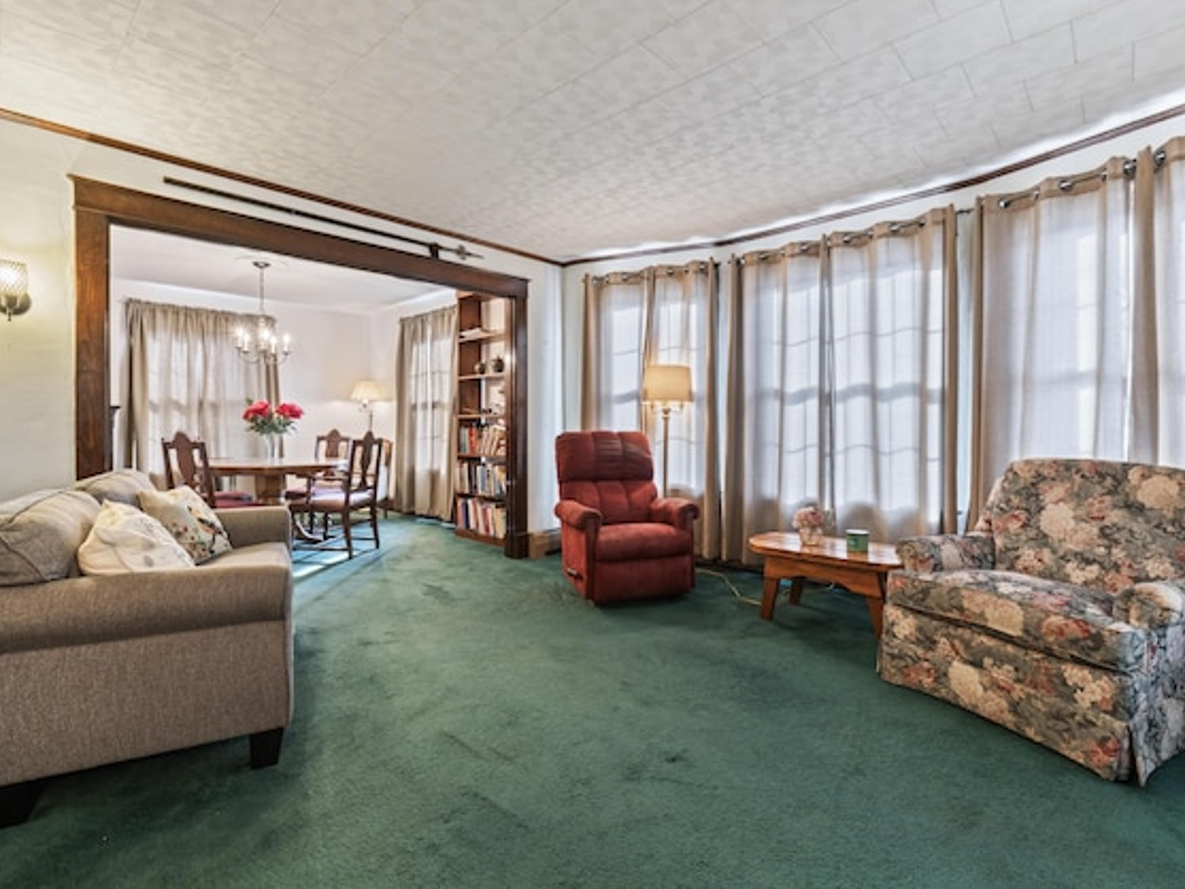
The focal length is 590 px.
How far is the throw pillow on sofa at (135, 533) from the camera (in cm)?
182.6
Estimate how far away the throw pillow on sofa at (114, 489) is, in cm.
254.7
